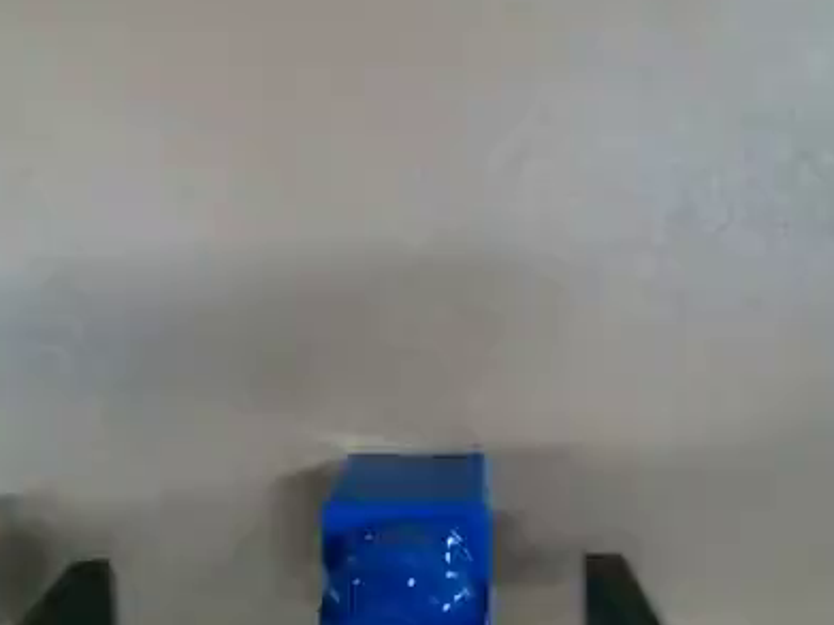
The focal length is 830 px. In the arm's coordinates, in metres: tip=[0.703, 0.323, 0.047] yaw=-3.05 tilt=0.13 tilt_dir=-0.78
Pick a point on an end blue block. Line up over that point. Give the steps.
End blue block: at (404, 594)
Spot straight below the gripper: (356, 563)
Gap right in the image ≈ 0.010 m
Gap up in the image ≈ 0.000 m
Image right, in the arm's axes = (cos(yaw), sin(yaw)) = (cos(-3.05), sin(-3.05)) = (-0.996, -0.091)
Image up, in the arm's axes = (-sin(yaw), cos(yaw)) = (0.091, -0.996)
Move = gap right · image right + gap up · image up = 0.010 · (-0.996, -0.091) + 0.000 · (0.091, -0.996) = (-0.010, -0.001) m
Goal = tip + move = (0.703, 0.323) + (-0.010, -0.001) = (0.693, 0.322) m
Distance to move = √((-0.010)² + (-0.001)²) = 0.010 m
Lined up before the move (within 0.02 m)? 0.010 < 0.02, so yes
